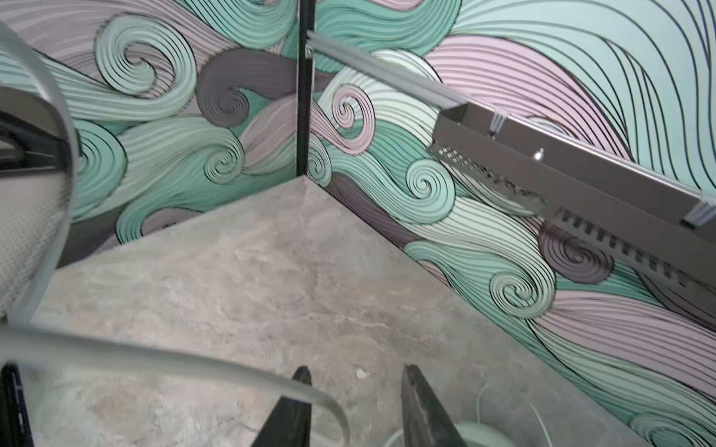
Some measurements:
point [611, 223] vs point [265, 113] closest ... point [611, 223]
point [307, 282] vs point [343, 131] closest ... point [307, 282]
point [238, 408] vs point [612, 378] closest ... point [238, 408]
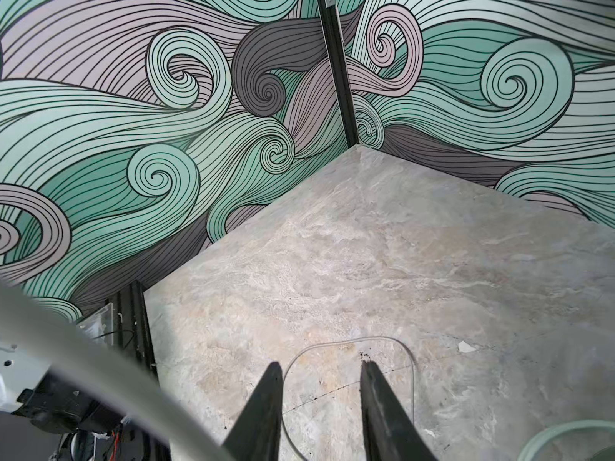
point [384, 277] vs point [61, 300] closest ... point [384, 277]
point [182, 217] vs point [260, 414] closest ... point [260, 414]
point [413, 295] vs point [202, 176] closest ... point [413, 295]
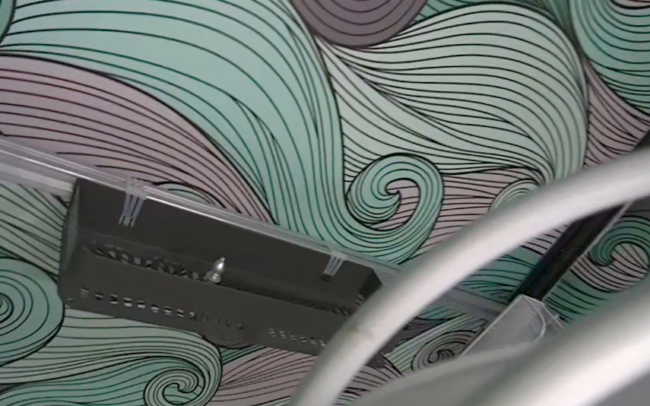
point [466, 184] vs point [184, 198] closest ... point [184, 198]
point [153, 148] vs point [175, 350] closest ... point [153, 148]
